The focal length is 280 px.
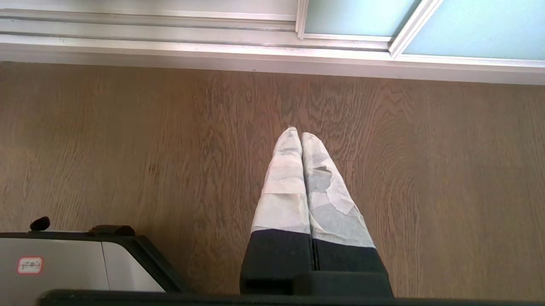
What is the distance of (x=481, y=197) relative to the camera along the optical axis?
65.9 cm

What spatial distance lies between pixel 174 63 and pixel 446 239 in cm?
79.5

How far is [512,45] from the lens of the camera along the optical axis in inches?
23.12

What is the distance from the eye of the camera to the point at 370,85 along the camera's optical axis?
27.96 inches

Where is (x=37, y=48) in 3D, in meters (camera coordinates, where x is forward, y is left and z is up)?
(0.672, 0.586, 0.262)

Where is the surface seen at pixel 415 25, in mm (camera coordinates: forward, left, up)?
(532, -276, 252)

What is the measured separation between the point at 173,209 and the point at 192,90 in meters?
0.305

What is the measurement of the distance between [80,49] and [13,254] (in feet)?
1.646

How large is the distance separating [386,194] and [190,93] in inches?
21.77

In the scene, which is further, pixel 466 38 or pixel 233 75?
pixel 233 75

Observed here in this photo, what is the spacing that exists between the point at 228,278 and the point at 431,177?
54.1 centimetres

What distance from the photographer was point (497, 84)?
71.0 centimetres

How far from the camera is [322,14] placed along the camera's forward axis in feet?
1.872

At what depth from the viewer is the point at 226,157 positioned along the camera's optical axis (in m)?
0.678

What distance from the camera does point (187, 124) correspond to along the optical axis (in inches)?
27.30

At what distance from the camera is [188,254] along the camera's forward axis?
63.1 cm

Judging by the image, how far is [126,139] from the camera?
2.246 feet

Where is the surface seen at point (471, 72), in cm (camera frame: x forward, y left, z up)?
(67.9, -49.3, 20.4)

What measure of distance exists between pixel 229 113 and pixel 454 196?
0.591m
